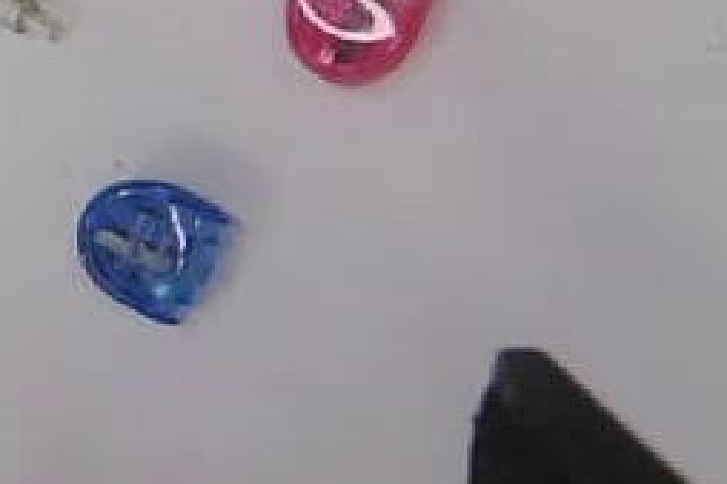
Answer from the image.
The span of the blue pencil sharpener at 150,239 from edge to edge is 42 millimetres.
distance from the blue pencil sharpener at 150,239 to the red pencil sharpener at 359,4 is roughly 89 millimetres
